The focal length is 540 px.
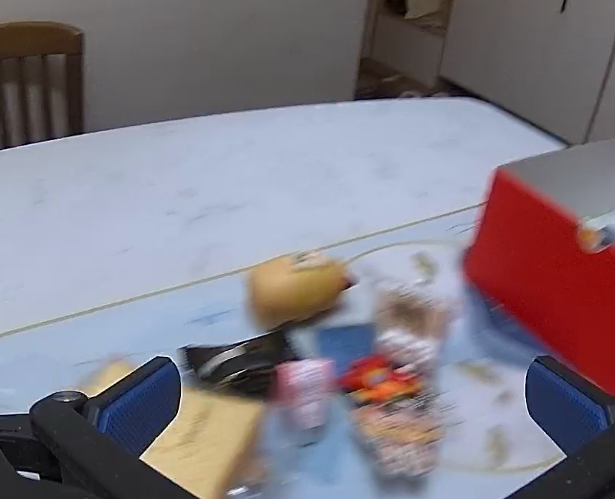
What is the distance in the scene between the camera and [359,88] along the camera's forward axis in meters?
2.95

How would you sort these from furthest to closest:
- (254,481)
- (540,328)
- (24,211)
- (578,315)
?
(24,211) → (540,328) → (578,315) → (254,481)

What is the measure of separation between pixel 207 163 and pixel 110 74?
2.564 ft

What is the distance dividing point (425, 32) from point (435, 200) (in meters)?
2.62

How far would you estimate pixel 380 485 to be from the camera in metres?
0.29

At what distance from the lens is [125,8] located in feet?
3.68

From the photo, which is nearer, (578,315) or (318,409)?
(318,409)

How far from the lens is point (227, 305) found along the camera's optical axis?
0.41 m

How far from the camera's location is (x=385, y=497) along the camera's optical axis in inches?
11.21

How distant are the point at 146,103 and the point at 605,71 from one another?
6.101ft

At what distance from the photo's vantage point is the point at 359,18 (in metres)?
1.48

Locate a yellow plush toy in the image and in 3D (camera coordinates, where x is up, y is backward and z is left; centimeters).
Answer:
(295,286), at (-2.5, -37.1, 0.9)

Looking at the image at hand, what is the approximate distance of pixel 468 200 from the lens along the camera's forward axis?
57.5 centimetres

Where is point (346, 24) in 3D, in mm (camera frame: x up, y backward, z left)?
(654, -1472, -105)

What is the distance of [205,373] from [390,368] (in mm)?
124

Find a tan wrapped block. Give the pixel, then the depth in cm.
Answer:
[202,436], 26.1 cm

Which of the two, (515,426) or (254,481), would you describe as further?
(515,426)

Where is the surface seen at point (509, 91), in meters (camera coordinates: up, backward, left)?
(0.788, -2.466, -0.994)

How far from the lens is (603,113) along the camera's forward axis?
2.04 metres
